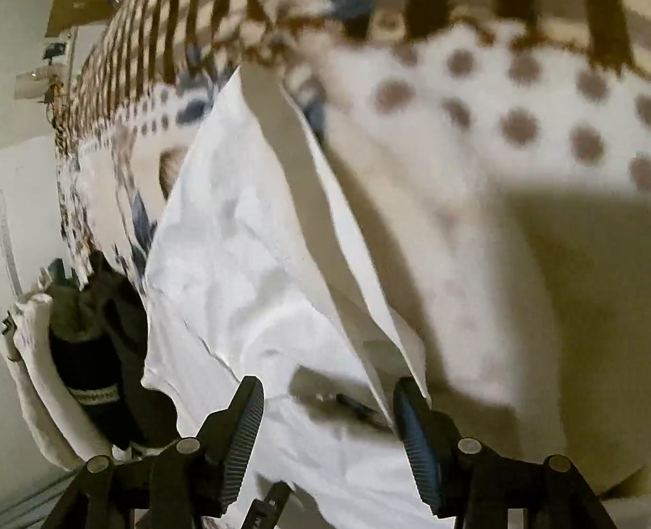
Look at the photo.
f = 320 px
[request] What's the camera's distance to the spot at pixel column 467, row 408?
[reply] 9.9 cm
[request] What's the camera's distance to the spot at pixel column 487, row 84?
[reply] 7.0 cm
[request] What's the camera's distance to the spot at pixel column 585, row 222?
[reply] 6.4 cm
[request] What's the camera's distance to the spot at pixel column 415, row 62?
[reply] 8.1 cm
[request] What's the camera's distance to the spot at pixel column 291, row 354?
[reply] 14.3 cm
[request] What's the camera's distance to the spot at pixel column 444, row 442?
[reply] 7.4 cm
